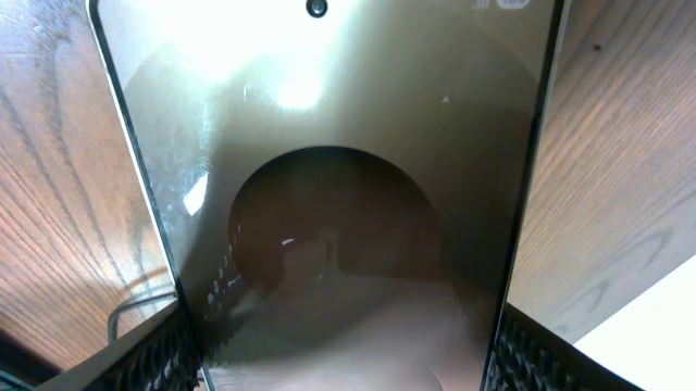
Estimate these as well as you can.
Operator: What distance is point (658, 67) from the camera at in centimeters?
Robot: ~20.8 centimetres
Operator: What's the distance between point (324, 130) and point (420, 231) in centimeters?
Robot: ~3.0 centimetres
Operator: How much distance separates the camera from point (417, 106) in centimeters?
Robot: ~6.9 centimetres
